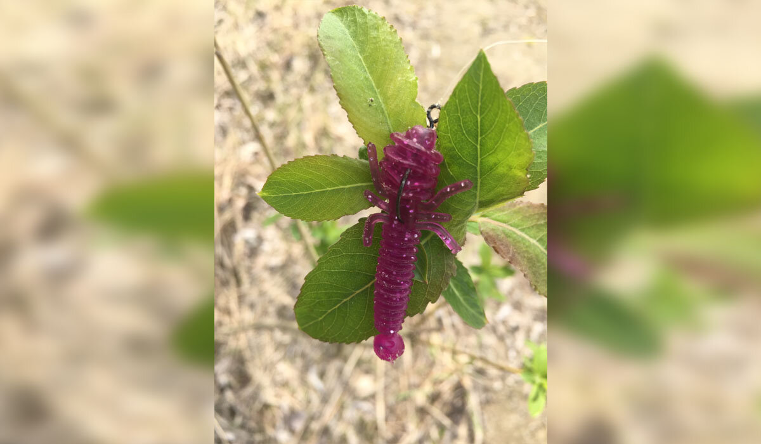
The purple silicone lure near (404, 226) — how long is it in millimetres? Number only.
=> 58
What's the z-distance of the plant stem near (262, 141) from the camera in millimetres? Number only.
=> 241
